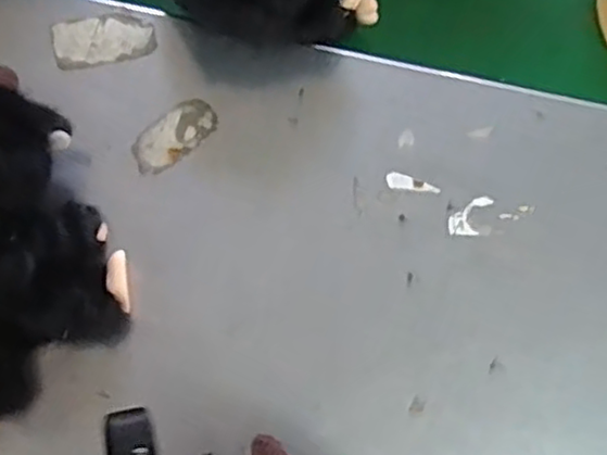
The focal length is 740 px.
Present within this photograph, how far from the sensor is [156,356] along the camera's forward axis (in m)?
0.312

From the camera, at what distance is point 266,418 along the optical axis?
306 millimetres

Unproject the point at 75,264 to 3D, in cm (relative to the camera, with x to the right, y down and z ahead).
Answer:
(-9.4, 1.5, 29.7)

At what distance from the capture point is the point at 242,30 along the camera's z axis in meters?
0.333

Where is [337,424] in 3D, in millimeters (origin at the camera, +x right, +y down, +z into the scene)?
(13, 82, 308)

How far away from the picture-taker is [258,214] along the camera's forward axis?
1.091 ft

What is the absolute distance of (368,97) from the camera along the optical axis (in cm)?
35.1

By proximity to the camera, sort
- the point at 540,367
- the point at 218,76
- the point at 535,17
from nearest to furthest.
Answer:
the point at 540,367, the point at 218,76, the point at 535,17

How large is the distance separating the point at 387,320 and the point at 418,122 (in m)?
0.094

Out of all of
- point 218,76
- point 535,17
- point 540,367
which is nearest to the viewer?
point 540,367

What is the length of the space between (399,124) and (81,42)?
156 mm

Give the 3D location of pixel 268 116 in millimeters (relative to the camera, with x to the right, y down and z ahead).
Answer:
(-17, -51, 346)

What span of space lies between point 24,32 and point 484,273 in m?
0.243

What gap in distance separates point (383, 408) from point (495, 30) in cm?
20.9

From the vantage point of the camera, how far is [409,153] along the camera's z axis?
344mm

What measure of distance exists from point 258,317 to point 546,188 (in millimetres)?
142

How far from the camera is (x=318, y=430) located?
12.08 inches

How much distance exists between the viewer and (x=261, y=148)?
341mm

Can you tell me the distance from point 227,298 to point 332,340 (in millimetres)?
49

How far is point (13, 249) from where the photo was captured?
10.80 inches

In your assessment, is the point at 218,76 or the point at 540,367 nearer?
the point at 540,367

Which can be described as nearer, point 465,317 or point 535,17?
point 465,317
